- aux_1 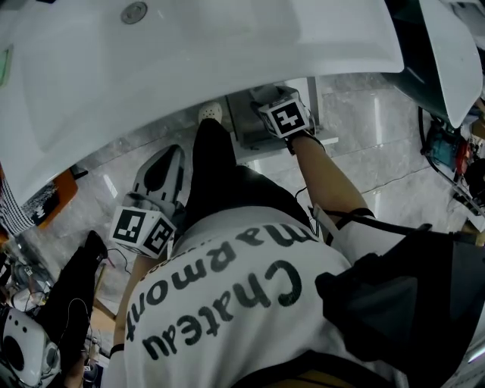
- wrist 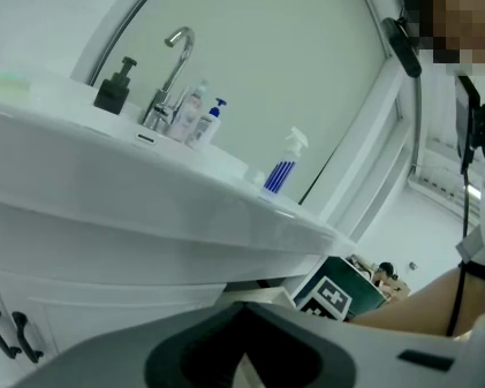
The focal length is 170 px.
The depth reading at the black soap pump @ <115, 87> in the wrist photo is 33.3 centimeters.
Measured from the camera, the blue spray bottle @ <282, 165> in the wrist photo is 59.8 centimeters away.
